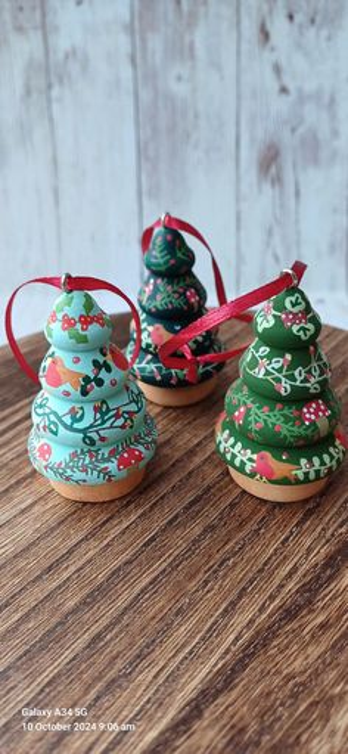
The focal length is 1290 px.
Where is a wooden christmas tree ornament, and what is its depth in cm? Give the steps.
Pixel: (86, 403)
Endpoints: (68, 279), (101, 500)
Span in pixels = √((101 - 68)² + (500 - 279)²) = 223 px
Real span ≈ 6.0 cm
Distance from the camera = focal length · real span / span in pixels = 1290 · 6.0 / 223 = 34.7 cm
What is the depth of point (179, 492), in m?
0.360
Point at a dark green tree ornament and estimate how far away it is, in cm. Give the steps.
Pixel: (168, 319)
Endpoints: (164, 225), (176, 405)
Span in pixels = √((176 - 164)² + (405 - 225)²) = 180 px
Real span ≈ 5.5 cm
Distance from the camera = focal length · real span / span in pixels = 1290 · 5.5 / 180 = 39.4 cm
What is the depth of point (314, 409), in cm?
34.3
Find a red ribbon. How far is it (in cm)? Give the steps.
Pixel: (218, 319)
Endpoints: (167, 366), (305, 264)
Span in pixels = √((305 - 167)² + (366 - 264)²) = 172 px
Real span ≈ 4.7 cm
Distance from the camera = focal length · real span / span in pixels = 1290 · 4.7 / 172 = 35.2 cm
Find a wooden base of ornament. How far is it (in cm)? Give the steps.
Pixel: (277, 489)
Endpoints: (232, 477), (319, 492)
Span in pixels = √((319 - 232)² + (492 - 477)²) = 88 px
Real span ≈ 2.4 cm
Distance from the camera = focal length · real span / span in pixels = 1290 · 2.4 / 88 = 35.2 cm
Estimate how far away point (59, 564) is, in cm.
33.5
